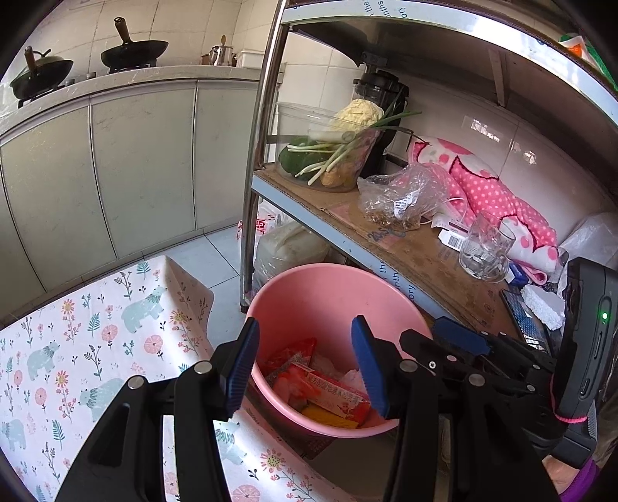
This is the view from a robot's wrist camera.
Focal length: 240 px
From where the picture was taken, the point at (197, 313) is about 34.2 centimeters away.
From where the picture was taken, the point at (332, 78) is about 66.7 centimeters away.
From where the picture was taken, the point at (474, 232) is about 30.6 centimeters away.
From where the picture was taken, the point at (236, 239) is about 112.6 centimeters away.
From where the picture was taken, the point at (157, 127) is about 60.9 centimeters away.
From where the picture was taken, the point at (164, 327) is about 20.9 centimeters away.
